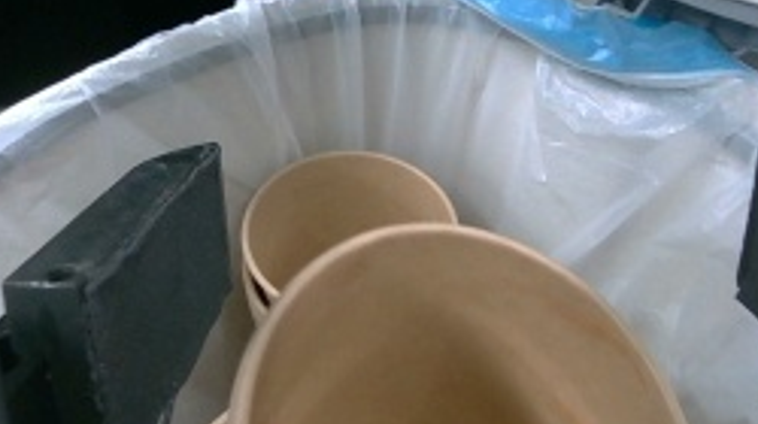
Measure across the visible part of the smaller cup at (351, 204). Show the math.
Actual size ≈ 7.3 cm
Opposite edges: (244, 259), (420, 170)
Size in pixels = √((420 - 244)² + (259 - 170)²) = 197 px
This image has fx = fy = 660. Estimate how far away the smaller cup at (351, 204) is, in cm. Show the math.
Distance = focal length × actual size / size in pixels = 660 × 7.3 / 197 = 24.5 cm
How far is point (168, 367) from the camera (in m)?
0.078
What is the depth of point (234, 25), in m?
0.209
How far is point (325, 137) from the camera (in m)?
0.254
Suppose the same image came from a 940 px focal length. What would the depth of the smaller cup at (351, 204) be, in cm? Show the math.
Distance = focal length × actual size / size in pixels = 940 × 7.3 / 197 = 34.8 cm
